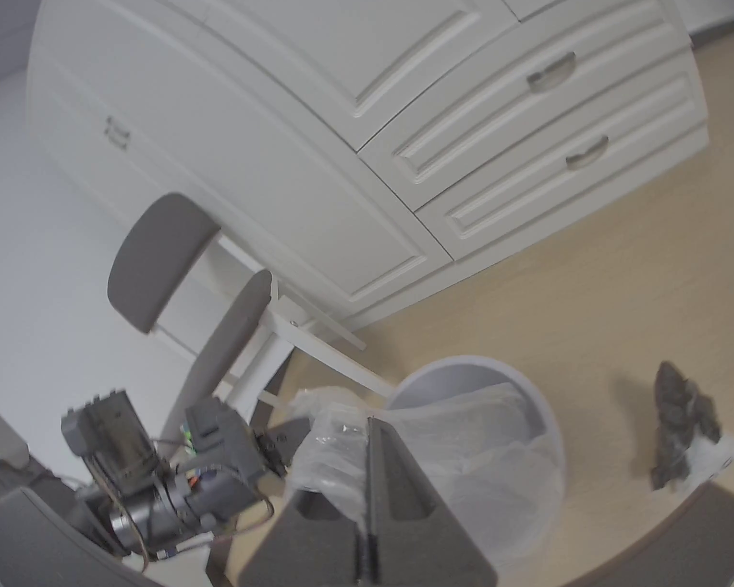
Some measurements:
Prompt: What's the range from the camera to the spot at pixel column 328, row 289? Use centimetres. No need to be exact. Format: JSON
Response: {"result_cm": 79}

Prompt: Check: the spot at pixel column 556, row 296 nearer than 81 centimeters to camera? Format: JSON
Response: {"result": true}

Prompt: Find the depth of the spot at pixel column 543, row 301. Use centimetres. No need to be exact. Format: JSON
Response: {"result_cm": 46}

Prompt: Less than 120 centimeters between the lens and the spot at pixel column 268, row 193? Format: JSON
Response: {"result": true}

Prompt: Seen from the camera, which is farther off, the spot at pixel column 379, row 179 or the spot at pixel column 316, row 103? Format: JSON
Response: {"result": "spot at pixel column 379, row 179"}

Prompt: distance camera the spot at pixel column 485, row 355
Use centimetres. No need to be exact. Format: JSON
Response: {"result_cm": 50}

